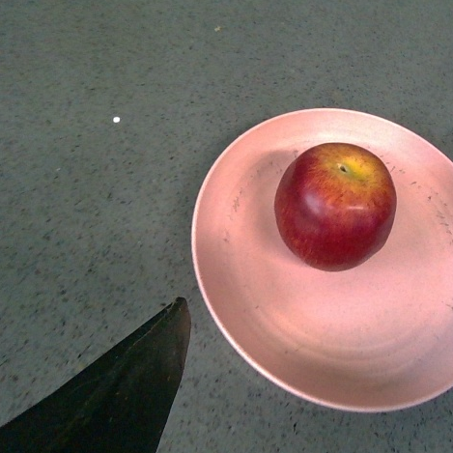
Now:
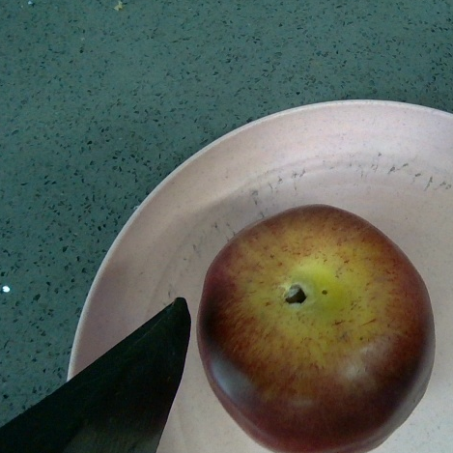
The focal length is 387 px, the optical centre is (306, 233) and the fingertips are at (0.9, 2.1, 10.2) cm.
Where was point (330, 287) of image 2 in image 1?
[358, 168]
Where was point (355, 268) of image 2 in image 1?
[369, 165]
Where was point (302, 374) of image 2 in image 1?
[346, 194]
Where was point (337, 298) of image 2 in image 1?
[361, 173]
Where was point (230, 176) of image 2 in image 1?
[285, 137]
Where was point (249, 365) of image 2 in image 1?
[323, 188]
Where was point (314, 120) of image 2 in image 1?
[338, 118]
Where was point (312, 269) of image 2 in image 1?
[350, 162]
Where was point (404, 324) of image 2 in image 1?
[387, 187]
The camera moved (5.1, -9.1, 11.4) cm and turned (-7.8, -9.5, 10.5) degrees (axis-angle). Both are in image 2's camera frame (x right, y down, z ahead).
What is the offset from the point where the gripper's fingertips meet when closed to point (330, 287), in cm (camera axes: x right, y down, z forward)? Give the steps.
Match in image 1: (358, 168)
Lens distortion: small
Corrected for the turn = (358, 168) rotated by (7.8, 9.5, -10.5) degrees = (409, 94)
Parallax in y = 94 − 287 = -193 px
Pixels from centre = 94 − 233 = -139 px
Depth = (focal length × move down − pixels from centre × move ahead) / parallax = (387 × (-9.1) − (-139) × 11.4) / (-193) = (-3521.7 − (-1584.6)) / (-193) = -1937.1 / (-193) = 10.0 cm
Right of the camera = (x − centre x) × depth / focal length = (330 − 306) × 10.0 / 387 = 0.6 cm
Down from the camera = (y − centre y) × depth / focal length = (287 − 233) × 10.0 / 387 = 1.4 cm
Offset = (right, down, depth) − fingertips = (0.6, 1.4, 10.0) − (0.9, 2.1, 10.2) = (-0.3, -0.7, -0.2) cm
Is that point where the fingertips would close? yes
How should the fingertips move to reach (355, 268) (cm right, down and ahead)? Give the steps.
Match in image 1: (369, 165)
Lens distortion: small
Corrected for the turn = (369, 165) rotated by (7.8, 9.5, -10.5) degrees = (421, 88)
Parallax in y = 88 − 268 = -180 px
Pixels from centre = 88 − 233 = -145 px
Depth = (focal length × move down − pixels from centre × move ahead) / parallax = (387 × (-9.1) − (-145) × 11.4) / (-180) = (-3521.7 − (-1653)) / (-180) = -1868.7 / (-180) = 10.4 cm
Right of the camera = (x − centre x) × depth / focal length = (355 − 306) × 10.4 / 387 = 1.3 cm
Down from the camera = (y − centre y) × depth / focal length = (268 − 233) × 10.4 / 387 = 0.9 cm
Offset = (right, down, depth) − fingertips = (1.3, 0.9, 10.4) − (0.9, 2.1, 10.2) = (0.4, -1.2, 0.2) cm
Is that point where the fingertips would close? maybe
